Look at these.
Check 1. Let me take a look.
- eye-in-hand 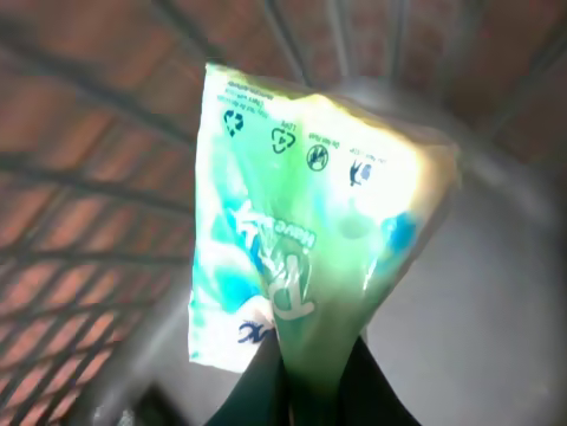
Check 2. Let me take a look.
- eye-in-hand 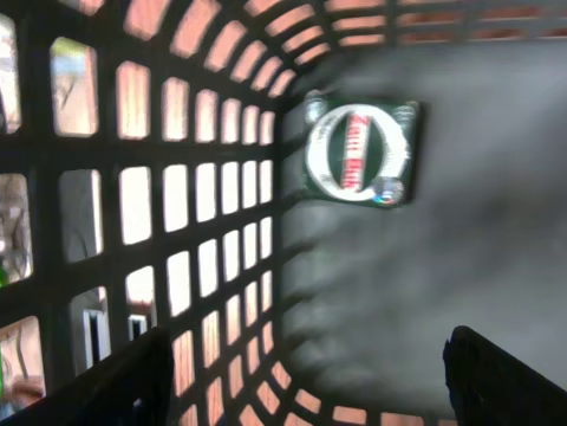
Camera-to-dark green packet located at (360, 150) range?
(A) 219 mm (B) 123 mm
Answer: A
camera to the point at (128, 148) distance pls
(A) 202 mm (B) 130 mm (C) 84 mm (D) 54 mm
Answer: B
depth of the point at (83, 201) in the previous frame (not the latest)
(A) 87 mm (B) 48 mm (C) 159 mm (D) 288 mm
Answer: C
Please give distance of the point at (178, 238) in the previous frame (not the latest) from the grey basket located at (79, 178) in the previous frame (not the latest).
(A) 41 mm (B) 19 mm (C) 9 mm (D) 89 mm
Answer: D
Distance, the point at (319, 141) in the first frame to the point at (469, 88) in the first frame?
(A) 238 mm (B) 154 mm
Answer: B
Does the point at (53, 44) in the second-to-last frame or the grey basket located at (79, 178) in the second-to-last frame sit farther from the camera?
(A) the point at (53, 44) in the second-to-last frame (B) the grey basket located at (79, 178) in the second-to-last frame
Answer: B
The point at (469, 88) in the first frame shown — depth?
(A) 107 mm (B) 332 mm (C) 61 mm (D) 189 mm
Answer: D
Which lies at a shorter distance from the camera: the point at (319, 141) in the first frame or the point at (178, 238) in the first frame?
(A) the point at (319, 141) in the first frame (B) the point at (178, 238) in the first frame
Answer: A
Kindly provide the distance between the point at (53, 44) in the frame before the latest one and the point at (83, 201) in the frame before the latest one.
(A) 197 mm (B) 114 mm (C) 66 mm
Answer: C
